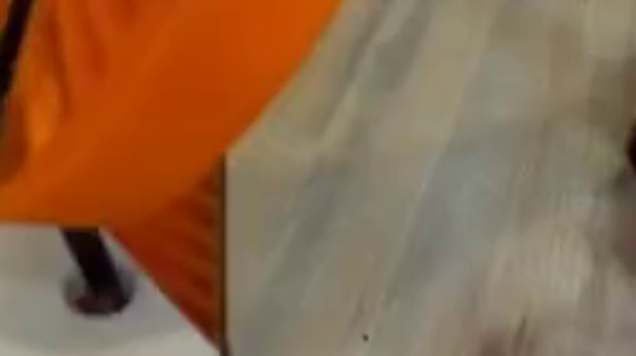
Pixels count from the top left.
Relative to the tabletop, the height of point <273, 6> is 23.4 cm.
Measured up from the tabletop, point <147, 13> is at 23.2 cm.
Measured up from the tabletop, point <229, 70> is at 22.7 cm.
